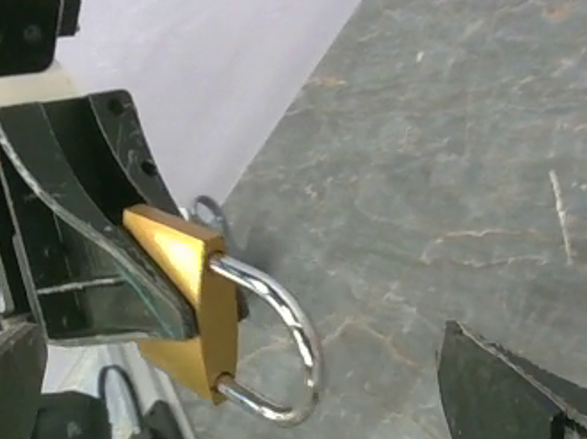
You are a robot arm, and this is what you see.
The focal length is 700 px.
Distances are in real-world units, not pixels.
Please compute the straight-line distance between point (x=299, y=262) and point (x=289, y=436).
153 mm
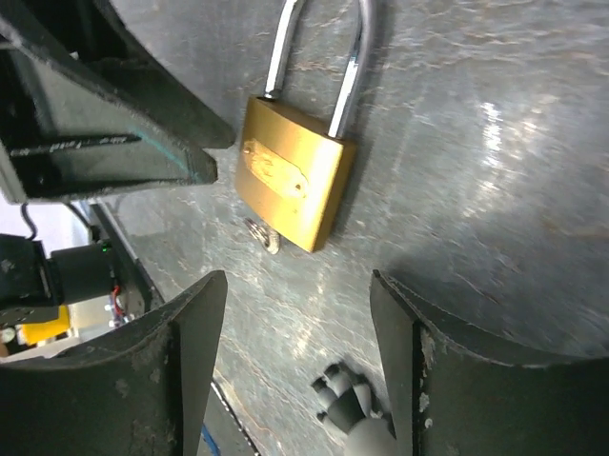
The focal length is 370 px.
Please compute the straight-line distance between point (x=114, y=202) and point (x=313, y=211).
355 mm
